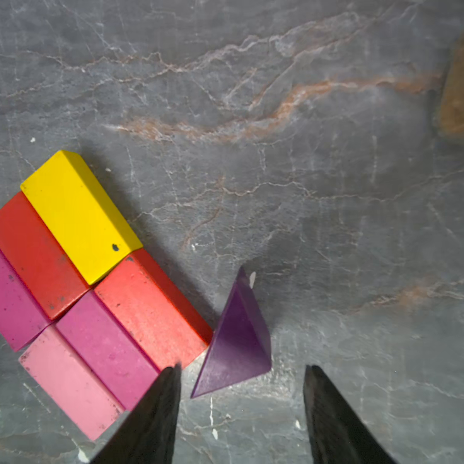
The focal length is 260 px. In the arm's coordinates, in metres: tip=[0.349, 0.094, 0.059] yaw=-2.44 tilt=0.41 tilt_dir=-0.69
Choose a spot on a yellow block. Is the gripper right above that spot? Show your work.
Yellow block: pixel (70, 200)
Going straight down, the gripper lands at: (247, 347)
Error right in the picture ≈ -0.093 m
Error up in the picture ≈ 0.062 m
Picture right, in the arm's axes = (cos(yaw), sin(yaw)) = (cos(-2.44), sin(-2.44)) = (-0.764, -0.645)
Picture up, in the arm's axes = (-sin(yaw), cos(yaw)) = (0.645, -0.764)
Move = error right × picture right + error up × picture up = -0.093 × (-0.764, -0.645) + 0.062 × (0.645, -0.764) = (0.111, 0.013) m
Target = tip + move = (0.349, 0.094) + (0.111, 0.013) = (0.460, 0.107) m
Length of the move = √(0.111² + 0.013²) = 0.112 m
Lined up (within 0.02 m)? 0.112 ≥ 0.02, so no
